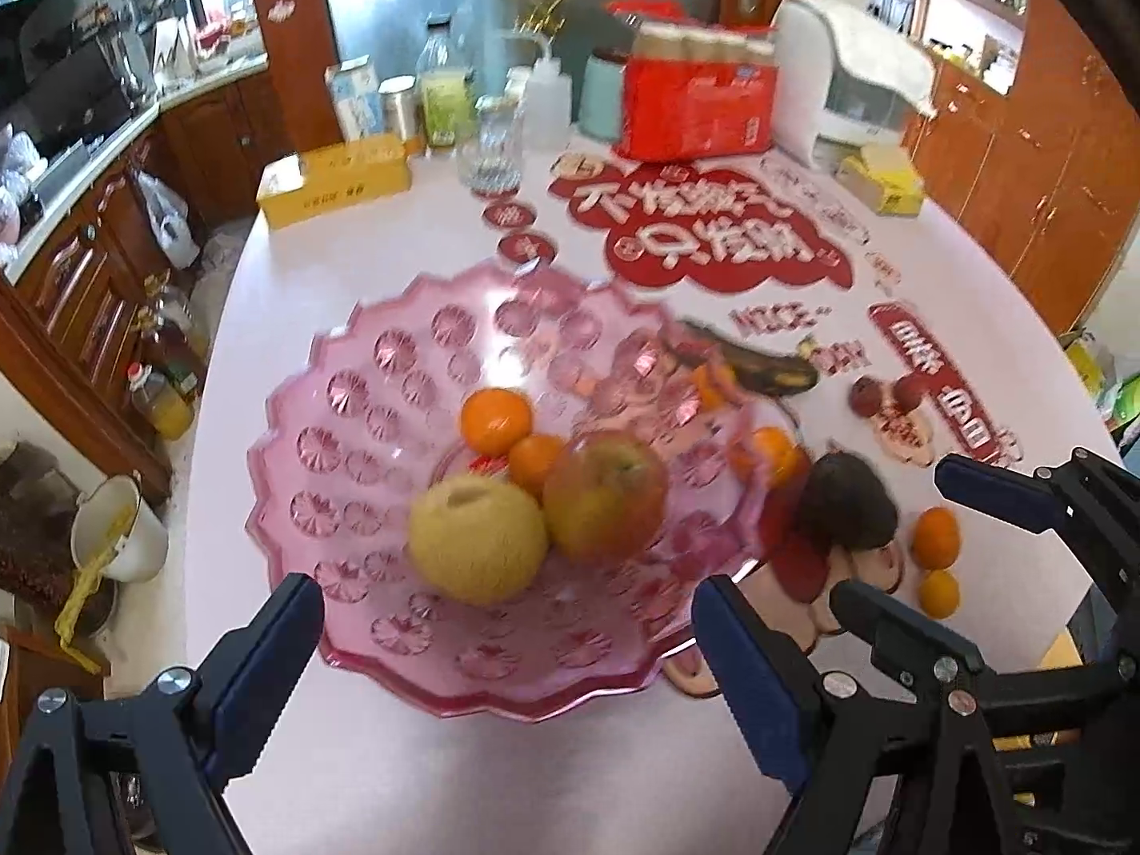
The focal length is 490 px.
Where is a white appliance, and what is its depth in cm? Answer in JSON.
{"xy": [826, 115], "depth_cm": 47.7}
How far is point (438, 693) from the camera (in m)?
0.181
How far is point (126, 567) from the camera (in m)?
0.928
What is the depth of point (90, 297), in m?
0.950
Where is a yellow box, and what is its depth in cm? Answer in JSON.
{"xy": [338, 176], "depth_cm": 48.1}
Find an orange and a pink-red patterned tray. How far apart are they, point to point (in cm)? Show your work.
Orange: pixel (494, 418), depth ~ 29.1 cm
Pink-red patterned tray: pixel (360, 433), depth ~ 29.7 cm
Gap in the image plane ~ 8.4 cm
Depth gap = 29.7 - 29.1 = 0.6 cm
Straight-line distance = sqrt(gap in the image plane**2 + depth gap**2) = sqrt(8.4**2 + 0.6**2) = 8.4 cm
